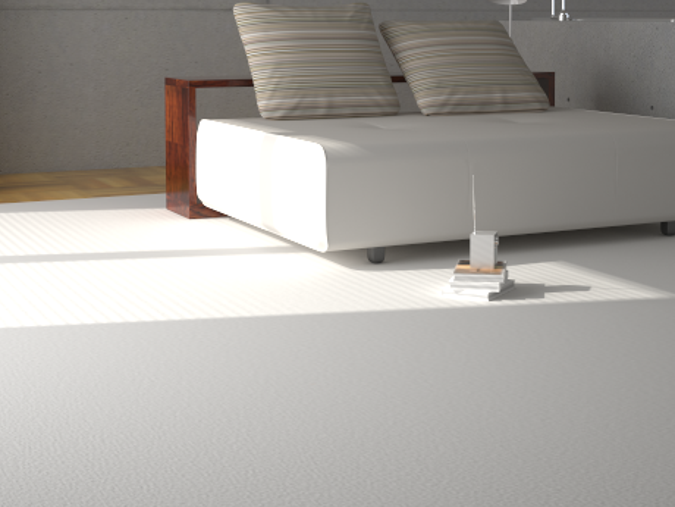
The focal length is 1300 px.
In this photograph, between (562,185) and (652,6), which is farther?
(652,6)

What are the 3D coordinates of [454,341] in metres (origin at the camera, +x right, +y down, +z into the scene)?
(0.38, 0.28, 4.22)

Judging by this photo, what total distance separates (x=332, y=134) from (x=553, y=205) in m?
1.03

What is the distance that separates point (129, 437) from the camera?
3311 millimetres

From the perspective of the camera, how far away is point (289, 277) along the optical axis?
526 cm

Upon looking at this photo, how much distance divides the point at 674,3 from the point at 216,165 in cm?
582

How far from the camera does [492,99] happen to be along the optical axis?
22.6ft

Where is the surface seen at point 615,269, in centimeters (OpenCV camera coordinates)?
(115, 6, 537)

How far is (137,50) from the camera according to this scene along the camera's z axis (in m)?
8.89

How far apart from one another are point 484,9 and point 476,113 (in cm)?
336

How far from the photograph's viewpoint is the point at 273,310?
4.67 metres

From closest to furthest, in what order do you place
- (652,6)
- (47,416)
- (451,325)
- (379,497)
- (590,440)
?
1. (379,497)
2. (590,440)
3. (47,416)
4. (451,325)
5. (652,6)

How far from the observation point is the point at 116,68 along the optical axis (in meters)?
8.86

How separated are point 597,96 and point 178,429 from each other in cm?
532

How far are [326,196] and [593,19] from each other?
3.64 m

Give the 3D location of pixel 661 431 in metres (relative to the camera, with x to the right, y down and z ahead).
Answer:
(0.82, 0.44, 3.32)

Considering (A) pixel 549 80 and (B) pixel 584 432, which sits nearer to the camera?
(B) pixel 584 432

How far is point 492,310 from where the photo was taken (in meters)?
4.65

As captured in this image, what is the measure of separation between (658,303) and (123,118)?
5082 millimetres

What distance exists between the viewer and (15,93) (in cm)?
860

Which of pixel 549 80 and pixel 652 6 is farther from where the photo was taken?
pixel 652 6

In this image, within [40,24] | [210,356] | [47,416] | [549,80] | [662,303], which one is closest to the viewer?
[47,416]

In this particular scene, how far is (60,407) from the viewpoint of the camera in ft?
11.7
